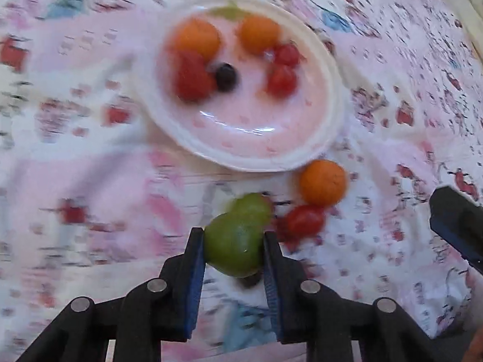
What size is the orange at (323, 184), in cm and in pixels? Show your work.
Actual size ≈ 3.9 cm
Edge pixels: (323, 159), (323, 206)
Apparent size = 206 − 159 = 47 px
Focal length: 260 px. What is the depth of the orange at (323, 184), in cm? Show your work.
Depth = focal length × actual size ÷ apparent size = 260 × 3.9 ÷ 47 = 21.6 cm
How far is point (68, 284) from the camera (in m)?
0.15
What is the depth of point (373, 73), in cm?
26.2
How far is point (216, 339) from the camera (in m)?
0.15
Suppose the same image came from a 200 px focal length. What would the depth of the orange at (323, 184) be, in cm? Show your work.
Depth = focal length × actual size ÷ apparent size = 200 × 3.9 ÷ 47 = 16.6 cm
